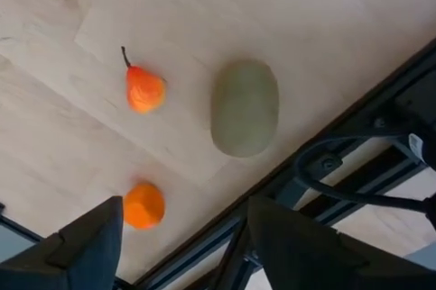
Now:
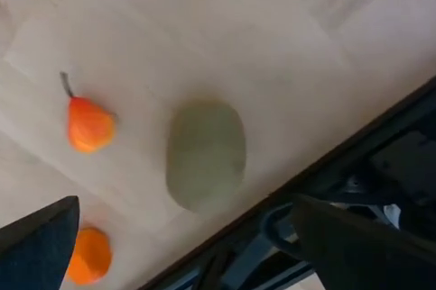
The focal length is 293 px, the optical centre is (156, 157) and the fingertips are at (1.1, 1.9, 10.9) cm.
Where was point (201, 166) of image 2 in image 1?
[241, 114]
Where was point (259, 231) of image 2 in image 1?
[294, 174]
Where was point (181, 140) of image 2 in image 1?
[223, 95]
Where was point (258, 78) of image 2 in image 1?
[289, 38]
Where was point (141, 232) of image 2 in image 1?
[189, 185]
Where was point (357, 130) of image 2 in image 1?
[385, 76]
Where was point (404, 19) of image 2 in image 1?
out of view
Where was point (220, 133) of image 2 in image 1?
[256, 85]
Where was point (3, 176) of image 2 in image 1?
[74, 141]
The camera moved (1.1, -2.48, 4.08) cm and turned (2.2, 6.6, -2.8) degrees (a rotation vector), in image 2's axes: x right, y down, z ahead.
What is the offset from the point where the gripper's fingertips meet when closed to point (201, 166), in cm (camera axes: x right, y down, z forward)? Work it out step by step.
Match in image 1: (241, 114)
Lens distortion: small
Corrected for the turn = (241, 114) rotated by (-2.2, -6.6, 2.8) degrees = (207, 130)
Disparity in y = 130 - 166 = -36 px
Pixels from centre = 130 - 157 = -27 px
Depth = (focal length · move down - pixels from centre · move ahead) / disparity = (293 · (-2.48) - (-27) · 4.08) / (-36) = (-726.64 - (-110.16)) / (-36) = -616.48 / (-36) = 17.1 cm
Right of the camera = (x - centre x) · depth / focal length = (201 - 156) · 17.1 / 293 = 2.6 cm
Down from the camera = (y - centre y) · depth / focal length = (166 - 157) · 17.1 / 293 = 0.5 cm
From the fingertips = (right, down, depth) - fingertips = (2.6, 0.5, 17.1) - (1.1, 1.9, 10.9) = (1.5, -1.4, 6.2) cm
Is that point where the fingertips would close? no
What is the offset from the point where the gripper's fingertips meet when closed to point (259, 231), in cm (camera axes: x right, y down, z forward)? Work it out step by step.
Match in image 1: (294, 174)
Lens distortion: small
Corrected for the turn = (294, 174) rotated by (-2.2, -6.6, 2.8) degrees = (254, 190)
Disparity in y = 190 - 231 = -41 px
Pixels from centre = 190 - 157 = 33 px
Depth = (focal length · move down - pixels from centre · move ahead) / disparity = (293 · (-2.48) - 33 · 4.08) / (-41) = (-726.64 - 134.64) / (-41) = -861.28 / (-41) = 21.0 cm
Right of the camera = (x - centre x) · depth / focal length = (259 - 156) · 21.0 / 293 = 7.4 cm
Down from the camera = (y - centre y) · depth / focal length = (231 - 157) · 21.0 / 293 = 5.3 cm
From the fingertips = (right, down, depth) - fingertips = (7.4, 5.3, 21.0) - (1.1, 1.9, 10.9) = (6.3, 3.4, 10.1) cm
Is that point where the fingertips would close? no
